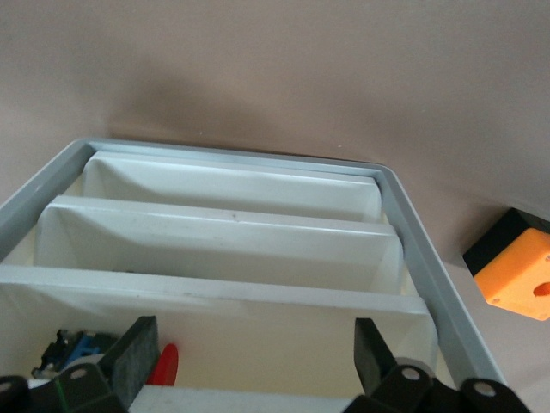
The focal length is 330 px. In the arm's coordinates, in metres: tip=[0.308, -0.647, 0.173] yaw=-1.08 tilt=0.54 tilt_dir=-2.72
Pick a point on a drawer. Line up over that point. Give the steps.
Drawer: at (215, 291)
Spot straight below the gripper: (261, 285)
Offset right in the picture ≈ -0.026 m
Offset up in the picture ≈ -0.001 m
Picture right, in the arm's axes = (cos(yaw), sin(yaw)) = (cos(-1.08), sin(-1.08)) = (0.471, -0.882)
Picture up, in the arm's axes = (-sin(yaw), cos(yaw)) = (0.882, 0.471)
Move = offset right × picture right + offset up × picture up = -0.026 × (0.471, -0.882) + (-0.001) × (0.882, 0.471) = (-0.013, 0.022) m
Target = tip + move = (0.308, -0.647) + (-0.013, 0.022) = (0.295, -0.625) m
Distance to move = √((-0.013)² + 0.022²) = 0.026 m
Lined up before the move (within 0.02 m)? 0.026 ≥ 0.02, so no
